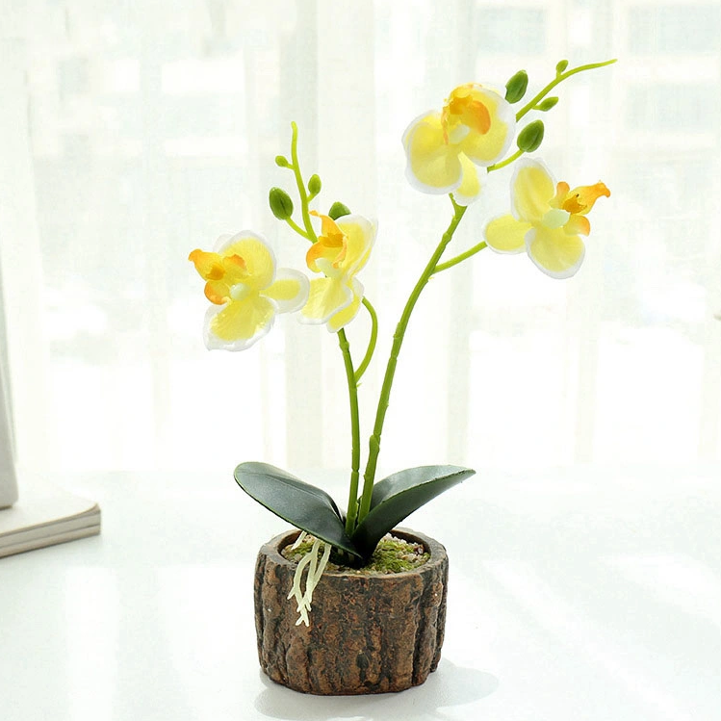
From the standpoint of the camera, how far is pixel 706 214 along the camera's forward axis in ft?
5.02

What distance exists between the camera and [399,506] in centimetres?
59

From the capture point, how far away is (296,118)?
1442mm

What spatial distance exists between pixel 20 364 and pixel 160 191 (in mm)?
360

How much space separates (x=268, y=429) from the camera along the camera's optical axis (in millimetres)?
1529

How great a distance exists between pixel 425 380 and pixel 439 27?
54 cm

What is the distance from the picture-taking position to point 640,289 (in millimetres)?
1559

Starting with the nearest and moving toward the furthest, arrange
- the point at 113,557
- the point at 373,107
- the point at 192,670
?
the point at 192,670
the point at 113,557
the point at 373,107

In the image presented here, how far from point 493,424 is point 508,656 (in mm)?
952

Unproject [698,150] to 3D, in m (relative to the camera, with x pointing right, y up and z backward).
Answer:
(0.53, 0.33, -1.52)

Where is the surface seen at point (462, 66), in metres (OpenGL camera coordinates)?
(0.15, 0.44, -1.44)

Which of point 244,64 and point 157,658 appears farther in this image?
point 244,64

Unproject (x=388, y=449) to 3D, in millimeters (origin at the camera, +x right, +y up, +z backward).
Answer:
(45, -144, -1578)

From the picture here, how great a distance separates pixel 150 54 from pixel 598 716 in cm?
119

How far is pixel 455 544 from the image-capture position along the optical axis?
0.85 meters

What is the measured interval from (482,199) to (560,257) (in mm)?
951

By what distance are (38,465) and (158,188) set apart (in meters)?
0.49

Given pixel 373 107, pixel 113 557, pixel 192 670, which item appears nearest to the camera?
pixel 192 670

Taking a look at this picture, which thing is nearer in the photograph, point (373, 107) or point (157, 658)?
point (157, 658)

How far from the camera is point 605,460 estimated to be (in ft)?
5.26

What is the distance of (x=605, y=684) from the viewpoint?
0.60m

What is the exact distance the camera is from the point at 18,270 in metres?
1.50
